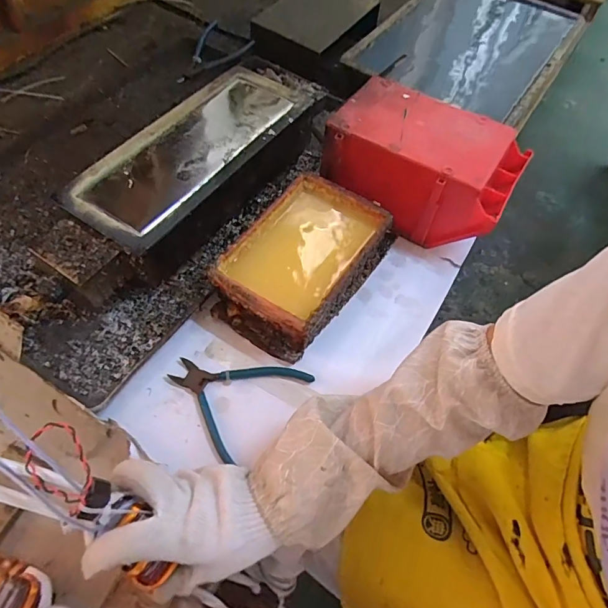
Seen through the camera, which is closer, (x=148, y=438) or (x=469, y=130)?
(x=148, y=438)

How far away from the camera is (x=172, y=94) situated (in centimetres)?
73.2

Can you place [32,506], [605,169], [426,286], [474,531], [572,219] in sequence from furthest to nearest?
1. [605,169]
2. [572,219]
3. [426,286]
4. [474,531]
5. [32,506]

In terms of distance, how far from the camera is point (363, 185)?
578 millimetres

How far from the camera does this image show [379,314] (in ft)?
1.729

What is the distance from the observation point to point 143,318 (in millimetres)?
505

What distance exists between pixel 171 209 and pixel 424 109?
348 millimetres

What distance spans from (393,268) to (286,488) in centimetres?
32.1

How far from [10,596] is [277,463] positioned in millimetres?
222

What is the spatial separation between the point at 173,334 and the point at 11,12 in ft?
2.308

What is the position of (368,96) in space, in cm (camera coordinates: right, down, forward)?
(8.5, -27.3, 56.8)

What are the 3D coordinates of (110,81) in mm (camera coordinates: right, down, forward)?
(-340, -392, 762)

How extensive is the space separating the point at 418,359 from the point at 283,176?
38.4cm

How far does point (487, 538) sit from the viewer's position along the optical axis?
401 millimetres

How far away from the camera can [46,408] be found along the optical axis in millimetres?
436

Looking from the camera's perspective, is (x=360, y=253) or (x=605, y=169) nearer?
(x=360, y=253)

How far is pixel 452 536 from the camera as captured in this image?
420mm

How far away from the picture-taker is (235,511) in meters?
0.344

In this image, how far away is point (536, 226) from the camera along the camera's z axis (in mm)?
1564

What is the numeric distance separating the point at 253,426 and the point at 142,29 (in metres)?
0.804

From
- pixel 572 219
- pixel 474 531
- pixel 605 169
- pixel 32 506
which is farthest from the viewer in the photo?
pixel 605 169

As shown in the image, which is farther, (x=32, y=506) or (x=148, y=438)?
(x=148, y=438)

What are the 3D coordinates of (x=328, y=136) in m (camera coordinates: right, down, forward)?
(0.031, -0.210, 0.542)
